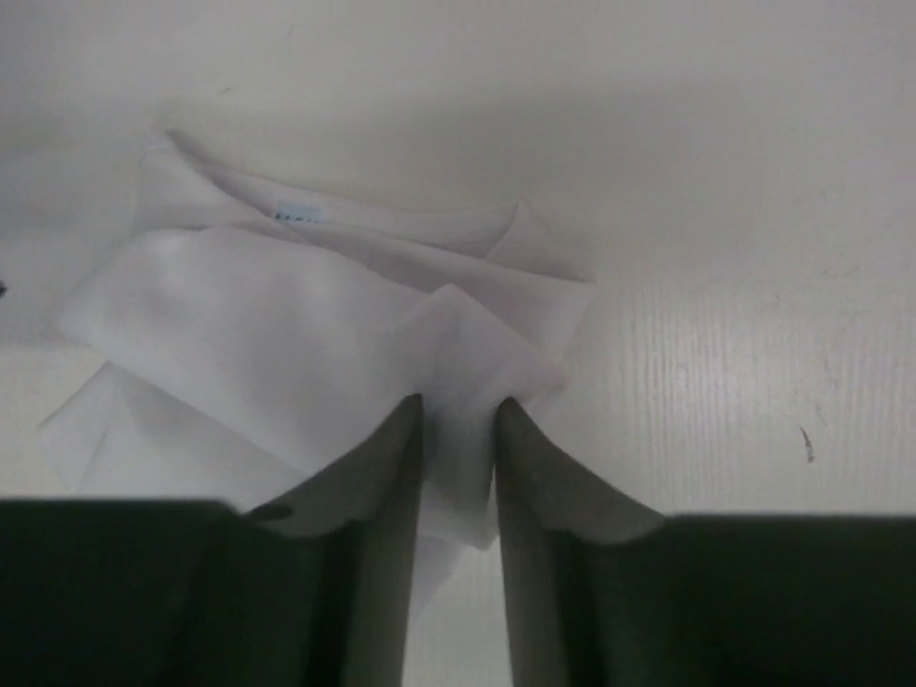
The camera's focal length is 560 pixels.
How far away does the small label near [288, 211] sit from the point where this was shot? In centimetres, please. Round it. Use a full sentence. The picture puts the small label near [288, 211] at a depth of 24 centimeters.
From the fingertips, how far forward (along the gripper axis) is the cloth near [268, 315]? In centimetres, please. Round it. Use a full sentence. Looking down the gripper's axis, the fingertips are behind the cloth near [268, 315] by 4 centimeters.
How far left or right of the fingertips is the small label near [288, 211]? In centimetres, please. Round it. Use a full sentence. Seen from the wrist camera, the small label near [288, 211] is offset from the fingertips by 7 centimeters to the left.
What side-to-side motion aligns the claw with the cloth near [268, 315]? In centimetres, please. Round it. Use a full sentence. For the fingers to line up with the cloth near [268, 315], the hand should shift 6 centimeters to the left.
